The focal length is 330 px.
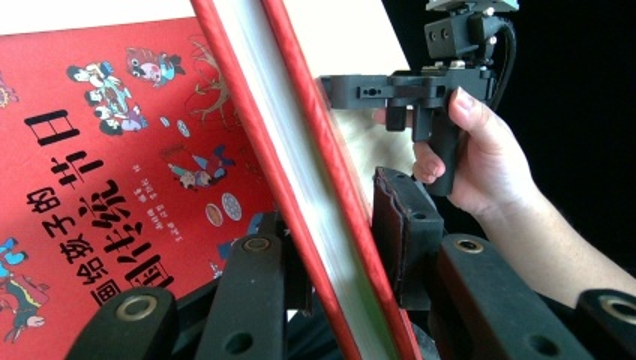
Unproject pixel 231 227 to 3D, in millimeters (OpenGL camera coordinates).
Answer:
(-48, -26, -184)

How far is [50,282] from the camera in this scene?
12.3 centimetres

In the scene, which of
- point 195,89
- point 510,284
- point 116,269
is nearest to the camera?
point 510,284

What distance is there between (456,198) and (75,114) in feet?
0.941

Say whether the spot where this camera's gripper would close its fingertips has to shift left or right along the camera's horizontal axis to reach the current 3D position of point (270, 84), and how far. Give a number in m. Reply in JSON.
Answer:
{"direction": "left", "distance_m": 0.019}

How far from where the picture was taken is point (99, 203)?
0.140 meters

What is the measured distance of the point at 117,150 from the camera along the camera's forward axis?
150 mm

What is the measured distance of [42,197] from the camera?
0.127 m

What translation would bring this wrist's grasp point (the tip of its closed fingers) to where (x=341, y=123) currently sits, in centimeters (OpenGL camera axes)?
(1.3, 6.1, -19.4)

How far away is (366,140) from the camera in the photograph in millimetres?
332

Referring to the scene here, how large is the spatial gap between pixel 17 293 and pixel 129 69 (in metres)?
0.107

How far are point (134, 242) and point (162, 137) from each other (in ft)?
0.177

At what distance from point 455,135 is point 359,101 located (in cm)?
9.4

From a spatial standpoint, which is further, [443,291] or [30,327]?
[30,327]

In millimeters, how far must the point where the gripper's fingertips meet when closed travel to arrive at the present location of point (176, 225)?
95

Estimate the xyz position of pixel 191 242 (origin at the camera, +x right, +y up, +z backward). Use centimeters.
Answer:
(-6.4, -3.2, -16.6)

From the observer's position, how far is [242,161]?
19.8 centimetres

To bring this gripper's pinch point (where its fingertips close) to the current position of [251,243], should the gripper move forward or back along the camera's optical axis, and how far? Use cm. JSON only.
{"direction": "back", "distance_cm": 3.5}

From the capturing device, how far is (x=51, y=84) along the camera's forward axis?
137 mm

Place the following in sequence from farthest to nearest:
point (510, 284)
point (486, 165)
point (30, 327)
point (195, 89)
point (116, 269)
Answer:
1. point (486, 165)
2. point (195, 89)
3. point (116, 269)
4. point (30, 327)
5. point (510, 284)

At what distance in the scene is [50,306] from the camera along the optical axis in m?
0.122

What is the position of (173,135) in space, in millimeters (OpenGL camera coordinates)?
(-75, 23, -170)

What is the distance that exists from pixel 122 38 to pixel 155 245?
10.4 cm

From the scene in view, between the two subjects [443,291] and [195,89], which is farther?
[195,89]

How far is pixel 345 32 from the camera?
0.345 m

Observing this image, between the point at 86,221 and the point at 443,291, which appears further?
the point at 86,221

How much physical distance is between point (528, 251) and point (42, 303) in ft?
1.142
